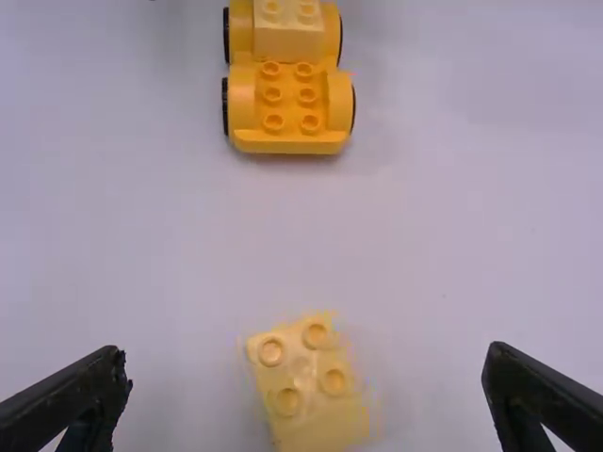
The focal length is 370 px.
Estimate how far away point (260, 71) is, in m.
0.173
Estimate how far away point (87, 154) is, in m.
0.170
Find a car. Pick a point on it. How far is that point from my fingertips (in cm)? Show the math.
Where the fingertips would meet: at (305, 365), depth ~ 9.5 cm
Car: at (286, 113), depth ~ 16.8 cm
Forward = object depth - fingertip depth = 16.8 - 9.5 = 7.3 cm
Right of the fingertips ~ -0.8 cm
Down from the fingertips ~ -8.8 cm
Total distance = sqrt(forward**2 + right**2 + down**2) = sqrt(7.3**2 + (-0.8)**2 + (-8.8)**2) = 11.5 cm
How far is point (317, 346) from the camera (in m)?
0.129
